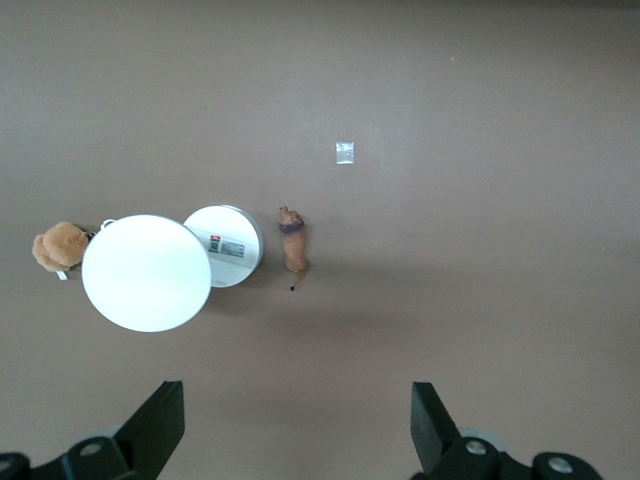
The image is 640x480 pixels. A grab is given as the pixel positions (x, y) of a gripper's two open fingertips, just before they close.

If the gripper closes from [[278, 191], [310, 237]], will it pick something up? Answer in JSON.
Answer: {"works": true}

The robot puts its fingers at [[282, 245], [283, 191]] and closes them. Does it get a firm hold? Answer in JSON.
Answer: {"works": true}

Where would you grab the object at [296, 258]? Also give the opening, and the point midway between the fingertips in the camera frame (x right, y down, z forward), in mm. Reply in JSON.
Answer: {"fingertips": [[271, 217], [310, 213]], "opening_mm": 54, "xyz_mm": [-43, -39, 525]}

